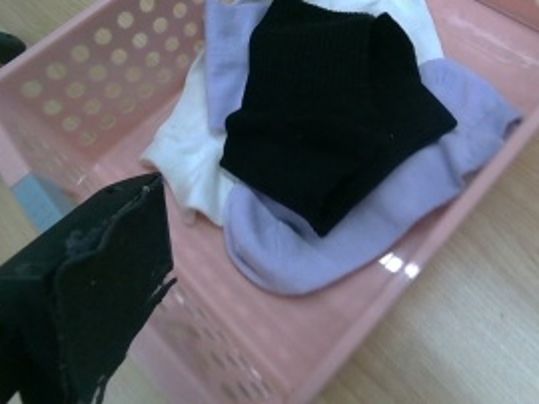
Q: How wide is the small black ribbed cloth, so I know how far to open the claw? Reply in plain English.
A: The breadth of the small black ribbed cloth is about 0.134 m.
Q: Depth of the small black ribbed cloth from the viewer? Reply in plain English.
A: Measured from the camera, the small black ribbed cloth is 0.234 m away.
Q: How far does the pink basket lie from the point of view of this shot? Reply in plain English.
A: Relative to the camera, the pink basket sits at a depth of 0.276 m.
